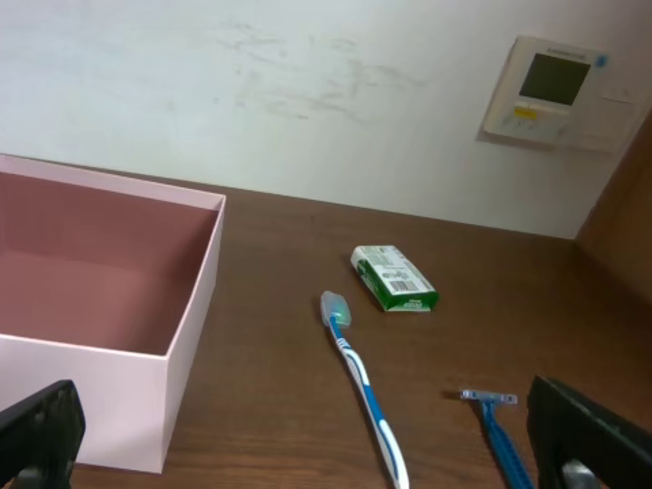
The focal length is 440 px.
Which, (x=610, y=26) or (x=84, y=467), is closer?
(x=84, y=467)

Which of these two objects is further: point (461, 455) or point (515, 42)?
point (515, 42)

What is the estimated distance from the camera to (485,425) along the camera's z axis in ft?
1.111

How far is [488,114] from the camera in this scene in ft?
2.013

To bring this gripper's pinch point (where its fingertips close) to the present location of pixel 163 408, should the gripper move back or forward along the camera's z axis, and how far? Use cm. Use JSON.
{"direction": "forward", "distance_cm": 12.2}

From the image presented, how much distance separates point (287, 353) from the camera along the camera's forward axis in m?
0.351

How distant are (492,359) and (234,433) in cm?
25.0

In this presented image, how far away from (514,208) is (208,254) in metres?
0.555

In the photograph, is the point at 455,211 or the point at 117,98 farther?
the point at 455,211

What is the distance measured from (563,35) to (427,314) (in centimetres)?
41.0

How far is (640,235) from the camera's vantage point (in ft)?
2.132

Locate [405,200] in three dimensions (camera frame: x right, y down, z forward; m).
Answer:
(0.117, -0.066, 0.667)

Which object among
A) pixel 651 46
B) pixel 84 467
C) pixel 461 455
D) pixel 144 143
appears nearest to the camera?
pixel 84 467

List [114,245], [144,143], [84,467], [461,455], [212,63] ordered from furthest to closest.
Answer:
[144,143]
[212,63]
[114,245]
[461,455]
[84,467]

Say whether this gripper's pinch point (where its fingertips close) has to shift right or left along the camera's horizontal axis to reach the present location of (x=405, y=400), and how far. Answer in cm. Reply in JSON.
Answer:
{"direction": "right", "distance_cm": 6.7}

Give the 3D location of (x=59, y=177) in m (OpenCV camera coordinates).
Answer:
(-0.218, -0.055, 0.343)

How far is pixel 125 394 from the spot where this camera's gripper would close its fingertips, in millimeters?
154

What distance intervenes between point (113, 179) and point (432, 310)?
32.7cm

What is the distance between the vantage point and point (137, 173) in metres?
0.584

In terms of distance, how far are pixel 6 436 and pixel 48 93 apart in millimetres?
579

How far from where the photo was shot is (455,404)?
0.351 metres

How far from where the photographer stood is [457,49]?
566 mm

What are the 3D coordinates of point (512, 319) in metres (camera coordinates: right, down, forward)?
(0.197, 0.080, 0.482)

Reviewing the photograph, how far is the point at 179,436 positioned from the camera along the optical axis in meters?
0.265

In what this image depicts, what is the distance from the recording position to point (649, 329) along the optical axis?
1.778ft

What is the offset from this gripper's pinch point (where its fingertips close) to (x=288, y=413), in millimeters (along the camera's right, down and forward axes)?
(-19, 82, 207)

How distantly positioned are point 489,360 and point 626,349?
0.187 metres
